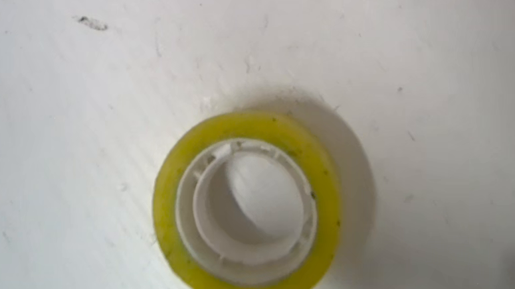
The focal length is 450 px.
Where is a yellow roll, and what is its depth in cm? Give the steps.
Position in the image: (270, 128)
Endpoints: (153, 210), (339, 210)
Size in the image = 339 - 153 = 186 px
True size ≈ 4.6 cm
Distance = focal length · true size / size in the image = 450 · 4.6 / 186 = 11.1 cm
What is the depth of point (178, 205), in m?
0.11
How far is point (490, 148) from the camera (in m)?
0.12
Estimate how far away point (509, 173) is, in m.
0.12
